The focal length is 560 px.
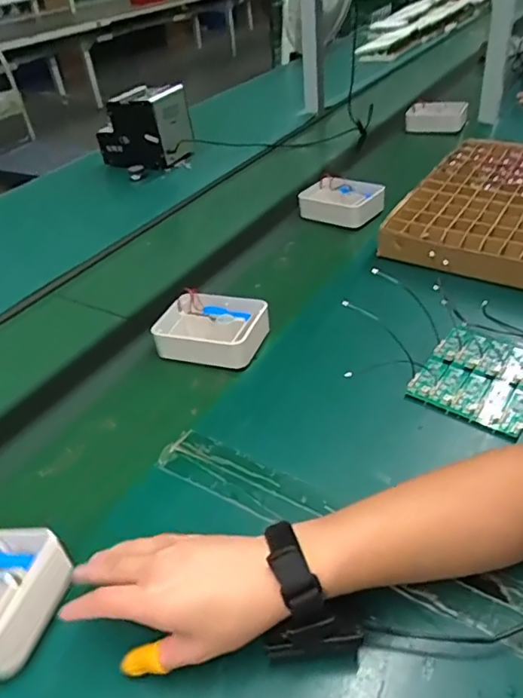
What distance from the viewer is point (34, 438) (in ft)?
2.023

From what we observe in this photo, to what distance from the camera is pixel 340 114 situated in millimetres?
1355

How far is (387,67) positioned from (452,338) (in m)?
1.574

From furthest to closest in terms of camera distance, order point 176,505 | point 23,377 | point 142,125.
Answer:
point 142,125 > point 23,377 > point 176,505

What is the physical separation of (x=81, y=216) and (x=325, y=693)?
954 millimetres

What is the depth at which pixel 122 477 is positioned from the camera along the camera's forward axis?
59.7 centimetres

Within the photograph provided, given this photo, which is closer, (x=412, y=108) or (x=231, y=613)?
(x=231, y=613)

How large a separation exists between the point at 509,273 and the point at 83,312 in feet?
1.944

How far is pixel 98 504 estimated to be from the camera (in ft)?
1.919

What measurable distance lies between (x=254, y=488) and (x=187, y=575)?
158mm

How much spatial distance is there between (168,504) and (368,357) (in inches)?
10.46

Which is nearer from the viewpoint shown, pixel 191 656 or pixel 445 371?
pixel 191 656

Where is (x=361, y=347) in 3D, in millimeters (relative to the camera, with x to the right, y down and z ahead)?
(108, -2, 601)

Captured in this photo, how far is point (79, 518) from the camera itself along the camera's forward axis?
1.891 feet

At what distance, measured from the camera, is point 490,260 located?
727 mm

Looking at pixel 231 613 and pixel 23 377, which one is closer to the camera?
pixel 231 613

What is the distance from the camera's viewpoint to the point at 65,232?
105.7cm

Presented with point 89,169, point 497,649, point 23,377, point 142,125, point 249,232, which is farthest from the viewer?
point 89,169

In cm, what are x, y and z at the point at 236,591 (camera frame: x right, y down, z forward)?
(-1.7, 15.9, 36.6)

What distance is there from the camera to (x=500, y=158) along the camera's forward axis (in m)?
0.970

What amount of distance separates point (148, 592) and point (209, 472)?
0.174 m

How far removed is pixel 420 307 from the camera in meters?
0.639

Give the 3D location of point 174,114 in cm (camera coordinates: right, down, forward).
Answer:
(-18.8, -50.5, 120.4)
